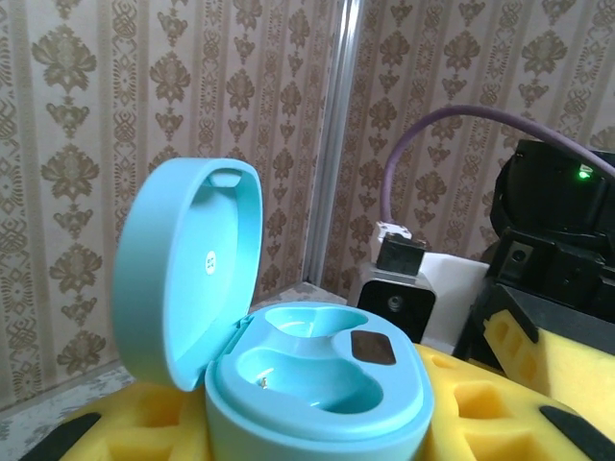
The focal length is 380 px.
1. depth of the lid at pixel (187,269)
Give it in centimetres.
The range from the camera to the lid at pixel (187,269) is 6.7 centimetres.
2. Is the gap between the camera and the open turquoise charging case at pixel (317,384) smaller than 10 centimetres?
yes
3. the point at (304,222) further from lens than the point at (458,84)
yes
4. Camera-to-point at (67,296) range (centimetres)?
The point at (67,296) is at a depth of 52.0 centimetres.
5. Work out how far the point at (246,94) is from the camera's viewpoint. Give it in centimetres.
The point at (246,94) is at a depth of 67.9 centimetres.
